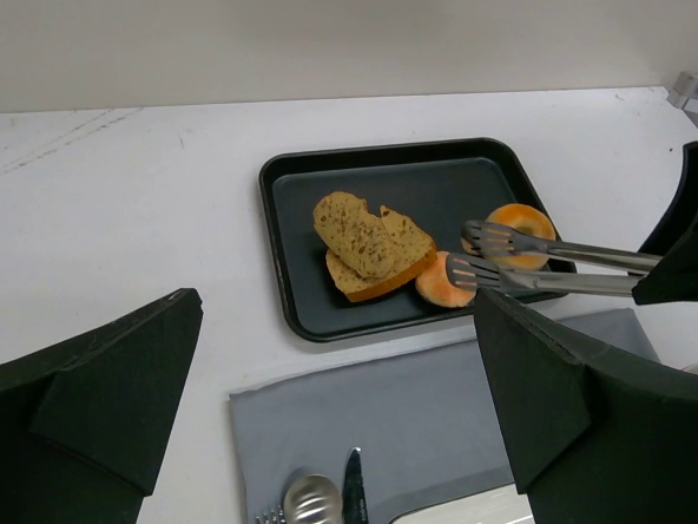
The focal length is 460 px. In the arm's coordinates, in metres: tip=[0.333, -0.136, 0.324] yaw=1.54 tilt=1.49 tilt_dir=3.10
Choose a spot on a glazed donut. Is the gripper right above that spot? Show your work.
Glazed donut: at (434, 287)
Where the gripper would land: (293, 463)
Error right in the image ≈ 0.136 m
Error up in the image ≈ 0.169 m
Image right, in the arm's axes = (cos(yaw), sin(yaw)) = (cos(1.54), sin(1.54)) = (0.031, 1.000)
Image up, in the arm's axes = (-sin(yaw), cos(yaw)) = (-1.000, 0.031)
Move = error right · image right + error up · image up = 0.136 · (0.031, 1.000) + 0.169 · (-1.000, 0.031) = (-0.165, 0.141) m
Goal = tip + move = (0.333, -0.136) + (-0.165, 0.141) = (0.168, 0.005) m
Distance to move = √((-0.165)² + 0.141²) = 0.217 m
Lined up (within 0.02 m)? 0.217 ≥ 0.02, so no
